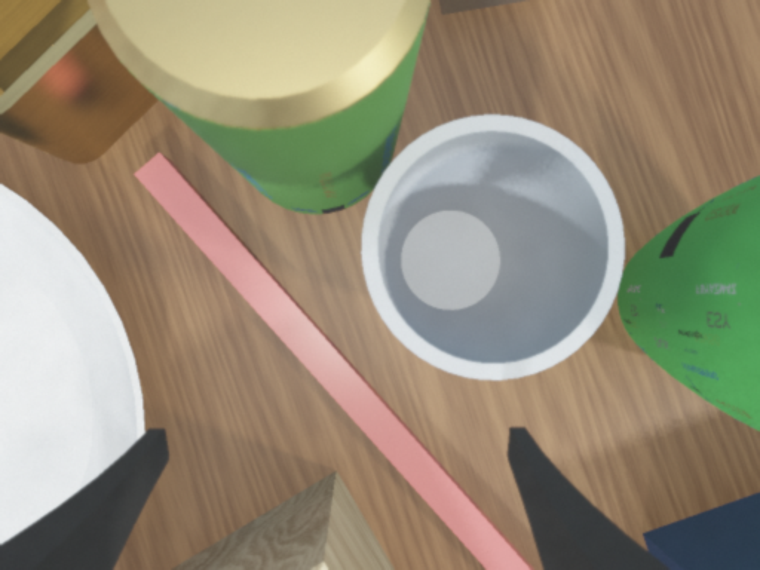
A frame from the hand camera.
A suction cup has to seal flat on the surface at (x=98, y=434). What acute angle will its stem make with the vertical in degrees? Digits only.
30
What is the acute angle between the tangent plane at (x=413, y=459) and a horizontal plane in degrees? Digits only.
0
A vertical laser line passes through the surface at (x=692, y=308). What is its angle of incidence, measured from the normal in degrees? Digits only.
84
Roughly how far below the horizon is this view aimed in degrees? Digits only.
88
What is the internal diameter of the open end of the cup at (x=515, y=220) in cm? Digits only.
6.4
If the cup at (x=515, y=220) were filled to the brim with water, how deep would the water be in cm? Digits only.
6.8
